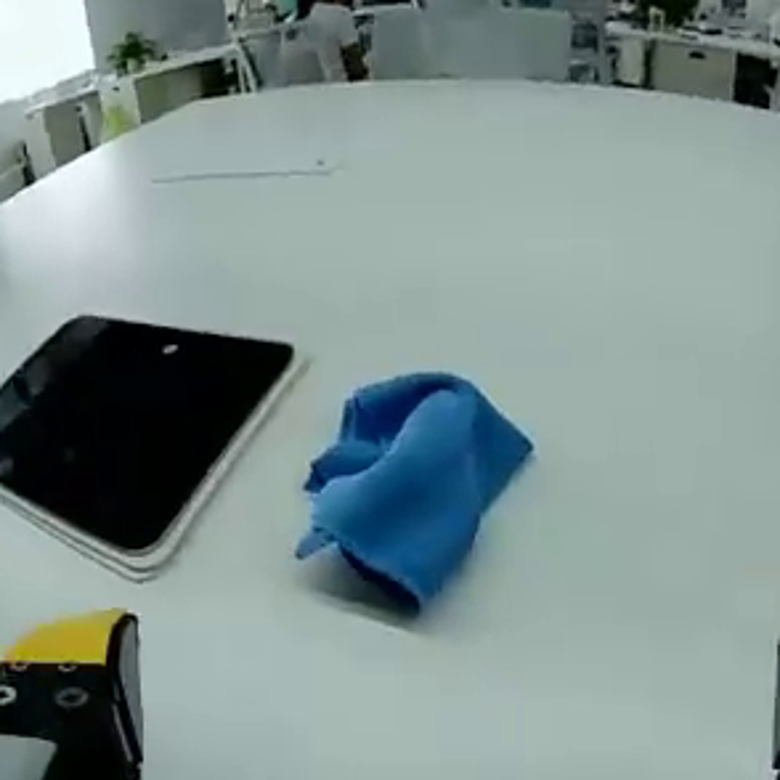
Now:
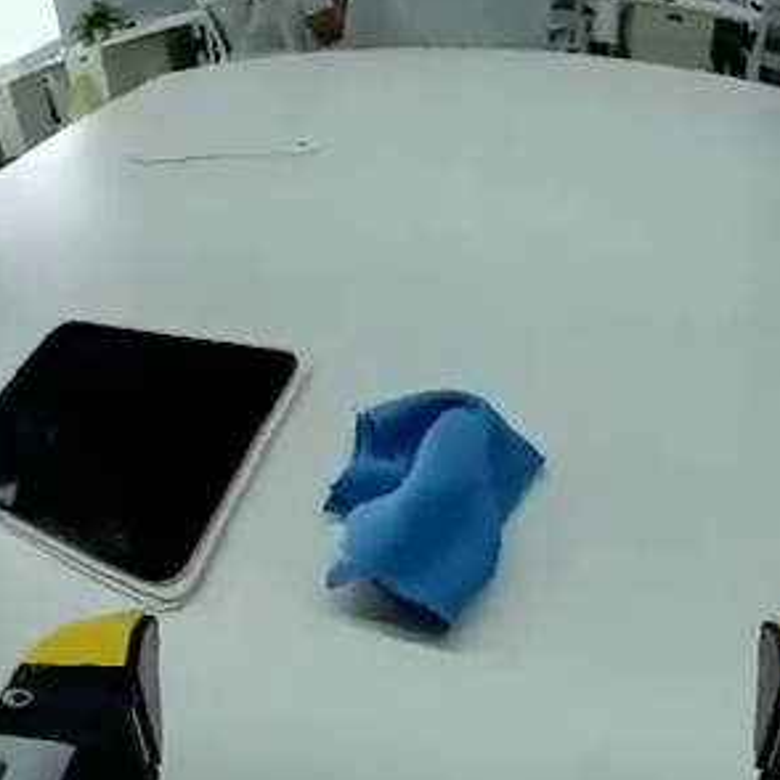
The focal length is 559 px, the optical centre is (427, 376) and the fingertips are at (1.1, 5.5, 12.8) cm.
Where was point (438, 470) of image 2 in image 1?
[417, 447]
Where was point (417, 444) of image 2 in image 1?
[401, 424]
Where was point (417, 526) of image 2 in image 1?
[391, 498]
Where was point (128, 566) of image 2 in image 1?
[107, 535]
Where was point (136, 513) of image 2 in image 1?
[121, 489]
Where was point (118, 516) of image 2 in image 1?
[103, 490]
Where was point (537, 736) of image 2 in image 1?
[515, 731]
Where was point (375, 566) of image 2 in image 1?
[343, 533]
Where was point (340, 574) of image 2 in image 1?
[310, 544]
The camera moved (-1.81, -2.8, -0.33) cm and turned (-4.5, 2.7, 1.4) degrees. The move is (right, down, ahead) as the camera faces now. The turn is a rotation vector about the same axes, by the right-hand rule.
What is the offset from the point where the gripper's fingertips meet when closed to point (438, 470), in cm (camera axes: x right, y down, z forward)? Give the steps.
Same point in image 1: (417, 447)
Lens distortion: small
With the camera's turn undone = (417, 447) rotated by (4.5, -2.7, -1.4) degrees = (392, 403)
Shift in y = 403 − 470 = -67 px
Pixels from centre = 403 − 376 = 27 px
Depth = (focal length × move down − pixels from centre × move ahead) / shift = (559 × (-2.8) − 27 × (-0.33)) / (-67) = (-1565.2 − (-8.91)) / (-67) = -1556.29 / (-67) = 23.2 cm
Right of the camera = (x − centre x) × depth / focal length = (438 − 427) × 23.2 / 559 = 0.5 cm
Down from the camera = (y − centre y) × depth / focal length = (470 − 376) × 23.2 / 559 = 3.9 cm
Offset = (right, down, depth) − fingertips = (0.5, 3.9, 23.2) − (1.1, 5.5, 12.8) = (-0.6, -1.6, 10.4) cm
Between the fingers? no
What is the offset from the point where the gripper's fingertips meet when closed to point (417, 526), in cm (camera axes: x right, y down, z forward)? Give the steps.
Same point in image 1: (391, 498)
Lens distortion: small
With the camera's turn undone = (391, 498) rotated by (4.5, -2.7, -1.4) degrees = (368, 454)
Shift in y = 454 − 526 = -72 px
Pixels from centre = 454 − 376 = 78 px
Depth = (focal length × move down − pixels from centre × move ahead) / shift = (559 × (-2.8) − 78 × (-0.33)) / (-72) = (-1565.2 − (-25.74)) / (-72) = -1539.46 / (-72) = 21.4 cm
Right of the camera ≈ -0.4 cm
Down from the camera ≈ 5.9 cm
Offset = (right, down, depth) − fingertips = (-0.4, 5.9, 21.4) − (1.1, 5.5, 12.8) = (-1.5, 0.4, 8.6) cm
Between the fingers? no
